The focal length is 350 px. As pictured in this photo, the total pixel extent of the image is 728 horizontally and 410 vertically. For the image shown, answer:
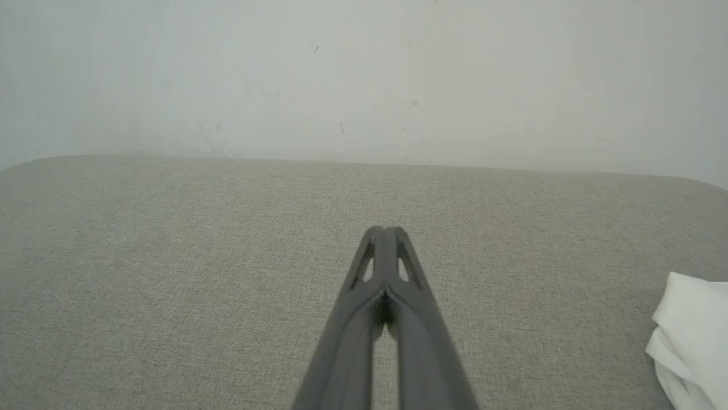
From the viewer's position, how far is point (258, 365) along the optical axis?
9.14 inches

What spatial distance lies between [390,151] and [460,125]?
130mm

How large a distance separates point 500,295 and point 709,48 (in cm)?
51.3

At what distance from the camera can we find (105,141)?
0.714 meters

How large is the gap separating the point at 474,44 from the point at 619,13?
19.8cm

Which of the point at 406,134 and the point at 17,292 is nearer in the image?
the point at 17,292

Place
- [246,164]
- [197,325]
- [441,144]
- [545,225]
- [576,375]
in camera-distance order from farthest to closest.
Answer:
[441,144] > [246,164] > [545,225] > [197,325] > [576,375]

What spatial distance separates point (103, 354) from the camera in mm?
248

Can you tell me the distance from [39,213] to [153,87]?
1.043 feet

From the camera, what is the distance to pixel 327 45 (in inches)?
20.87

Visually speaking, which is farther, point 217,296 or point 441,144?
point 441,144

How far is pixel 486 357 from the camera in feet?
0.732

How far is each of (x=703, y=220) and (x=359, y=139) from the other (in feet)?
1.571

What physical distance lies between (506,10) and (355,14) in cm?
21.4

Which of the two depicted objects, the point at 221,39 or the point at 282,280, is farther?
the point at 221,39

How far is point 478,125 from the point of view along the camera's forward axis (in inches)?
22.02

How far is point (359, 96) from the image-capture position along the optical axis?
56.8 centimetres

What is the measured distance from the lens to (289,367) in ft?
0.755

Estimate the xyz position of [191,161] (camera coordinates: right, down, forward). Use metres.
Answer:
(-0.235, -0.059, 0.487)

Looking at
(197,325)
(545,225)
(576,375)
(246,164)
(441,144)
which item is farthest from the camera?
(441,144)

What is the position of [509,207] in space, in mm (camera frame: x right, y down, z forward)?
(153, 3, 355)

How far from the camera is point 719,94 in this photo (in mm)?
464

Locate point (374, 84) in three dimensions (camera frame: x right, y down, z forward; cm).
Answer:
(1.7, -19.3, 55.2)
